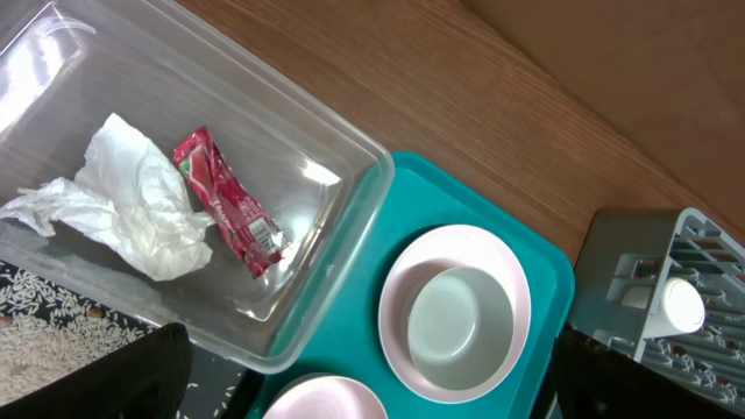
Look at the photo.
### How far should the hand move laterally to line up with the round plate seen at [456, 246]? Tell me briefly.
Roughly 3.6 inches right for the round plate seen at [456, 246].

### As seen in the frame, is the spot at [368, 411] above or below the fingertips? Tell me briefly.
The spot at [368, 411] appears below the fingertips in the frame.

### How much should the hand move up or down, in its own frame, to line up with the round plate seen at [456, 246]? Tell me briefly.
The gripper should go 5.7 inches down.

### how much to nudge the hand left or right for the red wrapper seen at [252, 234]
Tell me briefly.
Approximately 4.1 inches left.

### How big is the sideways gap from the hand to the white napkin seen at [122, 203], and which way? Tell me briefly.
7.5 inches left, roughly.

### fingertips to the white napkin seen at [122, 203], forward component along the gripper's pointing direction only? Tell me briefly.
About 7.4 inches.

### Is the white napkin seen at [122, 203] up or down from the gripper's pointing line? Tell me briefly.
It's down in the gripper's frame.

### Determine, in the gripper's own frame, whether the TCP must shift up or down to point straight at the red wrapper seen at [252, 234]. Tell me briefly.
Move the gripper down.

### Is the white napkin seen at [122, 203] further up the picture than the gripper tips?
Yes.

